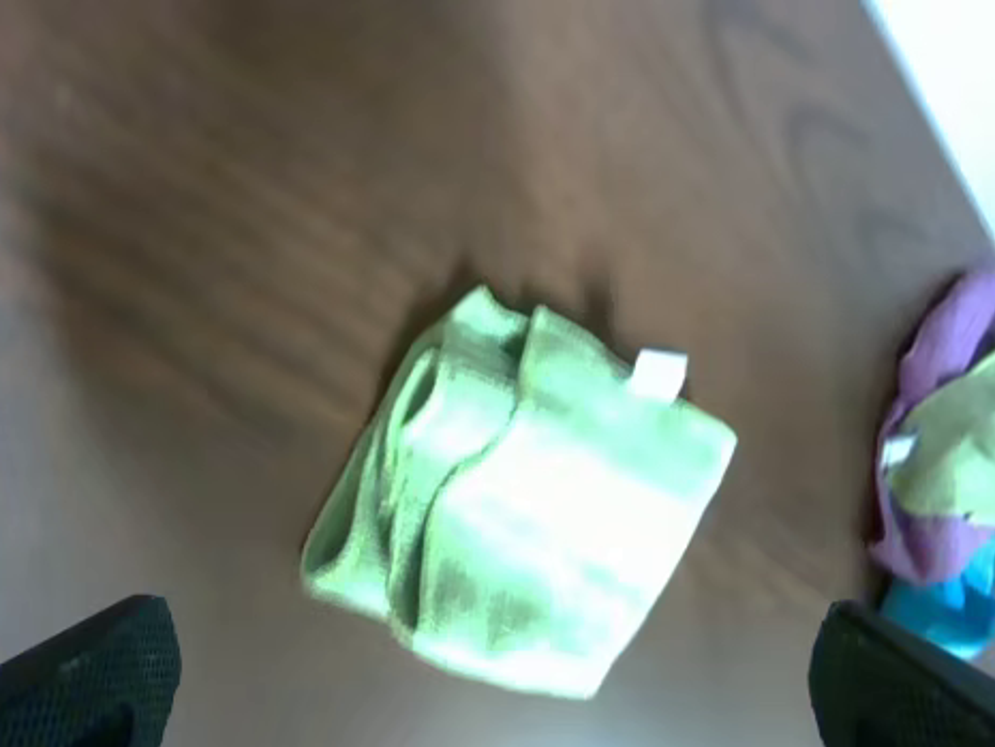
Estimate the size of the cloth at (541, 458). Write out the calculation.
Physical size ≈ 12.6 cm
Opposite edges: (427, 660), (604, 350)
Size in pixels = sqrt((604 - 427)^2 + (660 - 350)^2) = 357 px
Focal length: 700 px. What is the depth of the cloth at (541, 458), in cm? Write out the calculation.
Distance from the camera = focal length * physical size / size in pixels = 700 * 12.6 / 357 = 24.7 cm
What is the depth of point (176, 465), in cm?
20.3
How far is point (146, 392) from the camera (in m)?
0.195
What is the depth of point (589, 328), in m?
0.299
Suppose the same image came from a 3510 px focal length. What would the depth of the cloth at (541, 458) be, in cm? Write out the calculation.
Distance from the camera = focal length * physical size / size in pixels = 3510 * 12.6 / 357 = 123.9 cm
